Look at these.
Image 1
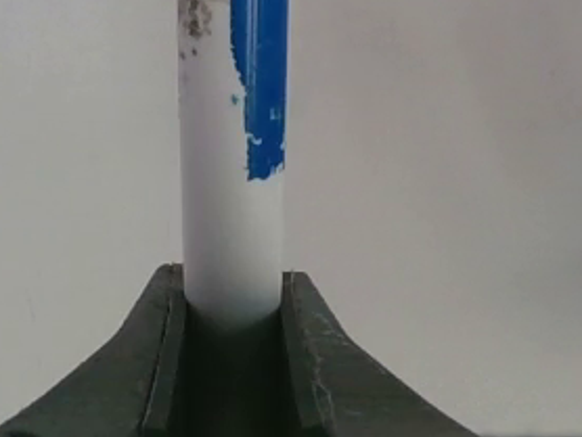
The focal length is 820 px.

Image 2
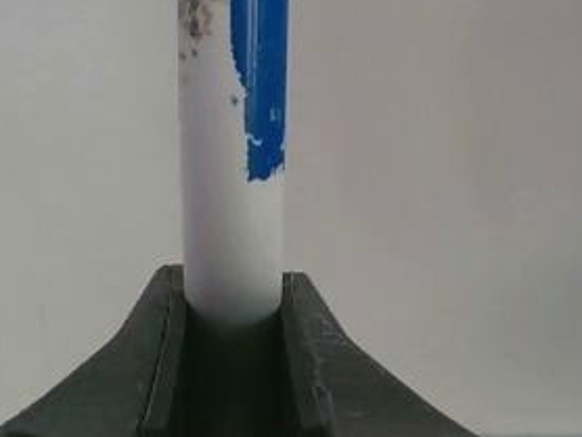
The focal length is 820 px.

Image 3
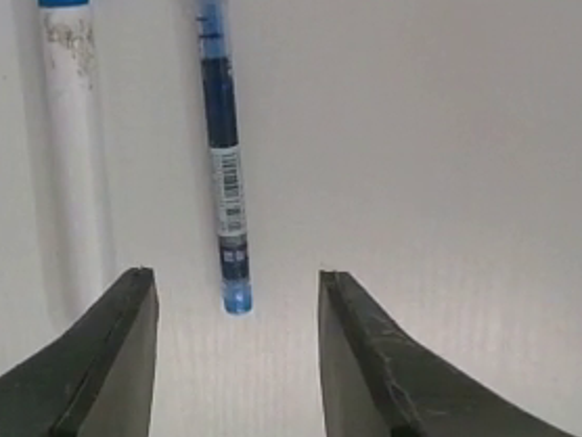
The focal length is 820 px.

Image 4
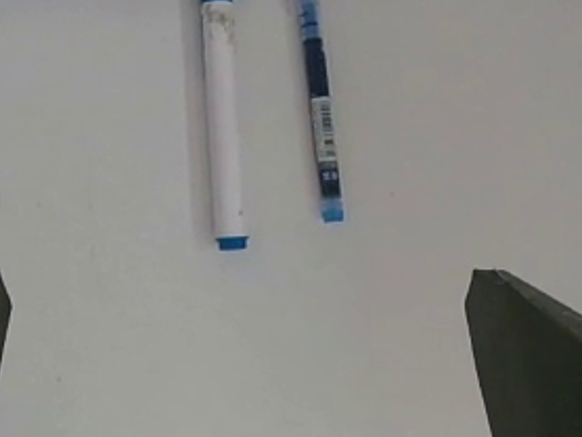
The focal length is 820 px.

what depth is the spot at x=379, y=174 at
Approximately 38.6 cm
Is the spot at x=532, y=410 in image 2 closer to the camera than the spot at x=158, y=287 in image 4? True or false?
False
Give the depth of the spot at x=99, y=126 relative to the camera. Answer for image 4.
Approximately 36.6 cm
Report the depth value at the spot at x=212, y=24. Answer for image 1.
Approximately 10.3 cm
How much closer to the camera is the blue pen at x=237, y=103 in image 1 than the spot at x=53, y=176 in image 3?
14.9 cm
